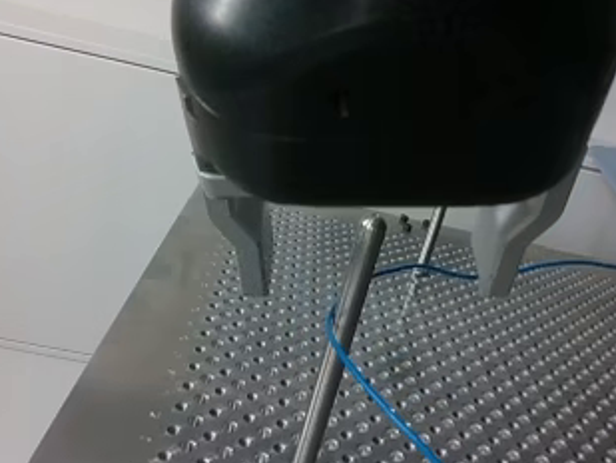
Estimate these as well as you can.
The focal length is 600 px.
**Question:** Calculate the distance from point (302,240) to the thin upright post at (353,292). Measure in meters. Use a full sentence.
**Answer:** The direct distance between point (302,240) and the thin upright post at (353,292) works out to 0.360 metres.

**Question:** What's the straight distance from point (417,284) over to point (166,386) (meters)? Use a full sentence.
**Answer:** Point (166,386) lies at a distance from point (417,284) of about 0.292 metres.

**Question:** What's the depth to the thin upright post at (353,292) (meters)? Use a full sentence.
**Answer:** The camera is separated from the thin upright post at (353,292) by 0.264 metres.

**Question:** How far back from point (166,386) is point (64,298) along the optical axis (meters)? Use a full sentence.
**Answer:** Point (64,298) is more remote from the camera than point (166,386) by 0.956 metres.

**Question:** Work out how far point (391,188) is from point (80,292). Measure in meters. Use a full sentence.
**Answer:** The vector from point (391,188) to point (80,292) has a length of 1.333 metres.

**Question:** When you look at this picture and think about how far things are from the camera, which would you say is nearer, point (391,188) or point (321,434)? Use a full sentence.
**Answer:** Of point (391,188) and point (321,434), the one in front from the camera's view is point (391,188).

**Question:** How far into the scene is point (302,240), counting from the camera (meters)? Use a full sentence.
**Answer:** The distance from the camera to point (302,240) comes out to 0.622 metres.

